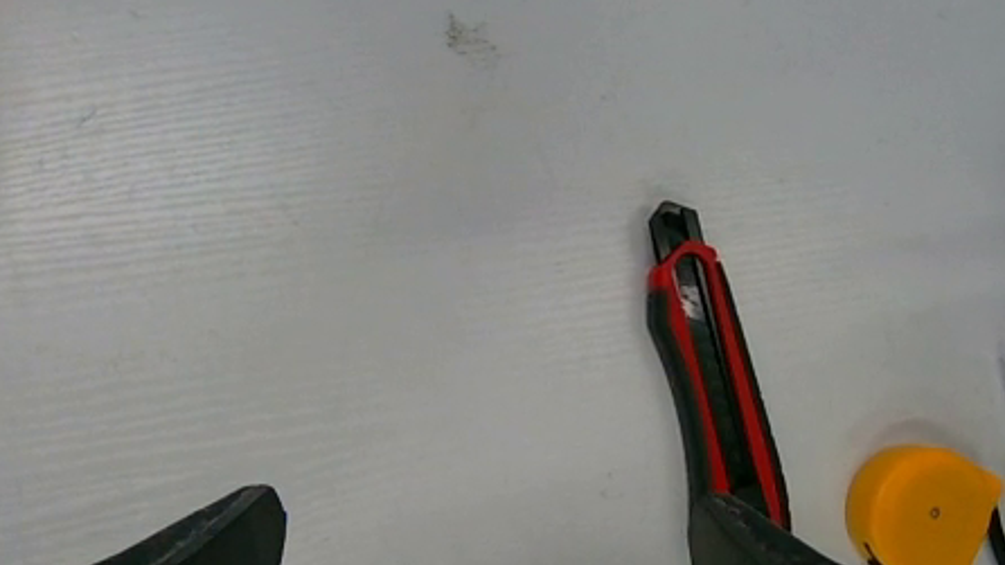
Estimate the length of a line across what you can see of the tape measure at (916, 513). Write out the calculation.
Actual size: about 5.9 cm
Edges: (849, 485), (982, 540)
Size in pixels = sqrt((982 - 849)^2 + (540 - 485)^2) = 144 px
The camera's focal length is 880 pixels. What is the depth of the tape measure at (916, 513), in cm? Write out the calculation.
Distance = focal length * actual size / size in pixels = 880 * 5.9 / 144 = 36.1 cm
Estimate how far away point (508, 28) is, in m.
0.321
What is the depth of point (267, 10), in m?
0.302
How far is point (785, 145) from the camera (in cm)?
34.8
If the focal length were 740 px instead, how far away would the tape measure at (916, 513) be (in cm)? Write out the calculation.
Distance = focal length * actual size / size in pixels = 740 * 5.9 / 144 = 30.3 cm
